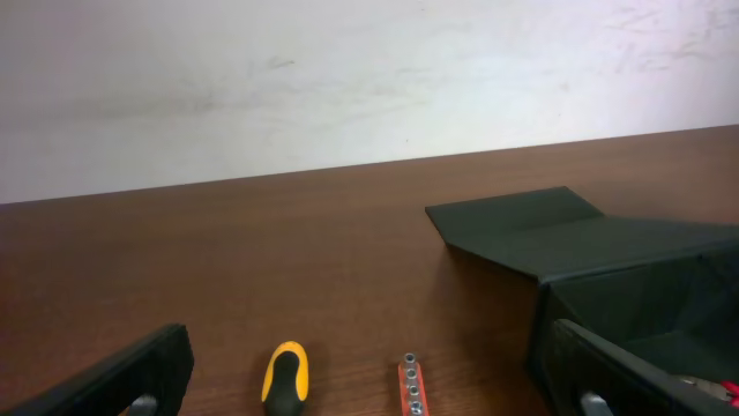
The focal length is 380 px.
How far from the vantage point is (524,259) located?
0.296m

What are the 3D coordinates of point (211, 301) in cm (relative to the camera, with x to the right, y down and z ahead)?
(-15.3, 8.9, 36.0)

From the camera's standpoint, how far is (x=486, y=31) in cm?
55.3

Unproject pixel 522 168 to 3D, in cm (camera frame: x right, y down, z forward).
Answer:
(23.5, -6.3, 57.8)

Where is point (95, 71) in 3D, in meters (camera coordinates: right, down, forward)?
(-0.373, -0.187, 0.503)

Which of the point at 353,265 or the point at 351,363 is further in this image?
the point at 353,265

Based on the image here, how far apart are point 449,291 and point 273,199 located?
29.5cm

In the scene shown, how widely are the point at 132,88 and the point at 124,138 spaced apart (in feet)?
0.252

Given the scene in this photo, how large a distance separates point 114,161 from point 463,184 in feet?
1.715

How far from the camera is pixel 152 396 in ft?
0.266

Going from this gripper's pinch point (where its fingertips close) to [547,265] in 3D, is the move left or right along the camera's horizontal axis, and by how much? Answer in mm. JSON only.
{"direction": "right", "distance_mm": 127}

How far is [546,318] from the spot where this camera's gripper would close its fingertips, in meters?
0.197

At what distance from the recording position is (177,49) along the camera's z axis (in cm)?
50.6

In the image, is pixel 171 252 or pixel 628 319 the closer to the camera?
pixel 628 319

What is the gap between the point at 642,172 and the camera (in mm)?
543

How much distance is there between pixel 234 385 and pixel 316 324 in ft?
0.262

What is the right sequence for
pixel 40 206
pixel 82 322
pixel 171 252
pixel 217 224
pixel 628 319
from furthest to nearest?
pixel 40 206
pixel 217 224
pixel 171 252
pixel 82 322
pixel 628 319

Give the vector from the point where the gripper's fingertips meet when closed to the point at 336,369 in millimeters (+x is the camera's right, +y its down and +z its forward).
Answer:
(-25, 89, 192)

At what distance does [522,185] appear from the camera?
0.528 meters

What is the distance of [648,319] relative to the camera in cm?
28.0

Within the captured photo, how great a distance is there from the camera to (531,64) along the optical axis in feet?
1.921

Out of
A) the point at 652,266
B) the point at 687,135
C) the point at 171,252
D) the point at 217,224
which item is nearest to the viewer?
the point at 652,266

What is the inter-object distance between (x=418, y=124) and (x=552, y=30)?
244 millimetres

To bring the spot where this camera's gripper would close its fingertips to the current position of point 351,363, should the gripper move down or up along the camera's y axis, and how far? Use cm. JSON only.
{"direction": "down", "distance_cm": 8.6}

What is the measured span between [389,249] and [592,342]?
341 millimetres

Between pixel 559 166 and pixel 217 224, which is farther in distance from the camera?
pixel 559 166

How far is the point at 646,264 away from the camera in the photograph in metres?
0.253
